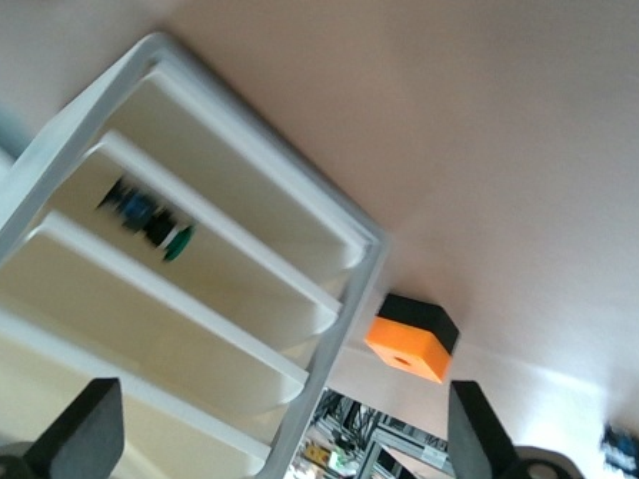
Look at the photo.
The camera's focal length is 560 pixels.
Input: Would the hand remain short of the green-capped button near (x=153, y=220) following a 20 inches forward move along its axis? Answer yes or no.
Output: no
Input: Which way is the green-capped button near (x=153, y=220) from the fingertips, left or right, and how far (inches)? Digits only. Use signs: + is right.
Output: -5.1
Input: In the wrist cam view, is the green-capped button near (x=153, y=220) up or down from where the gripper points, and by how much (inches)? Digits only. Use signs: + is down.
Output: -0.7
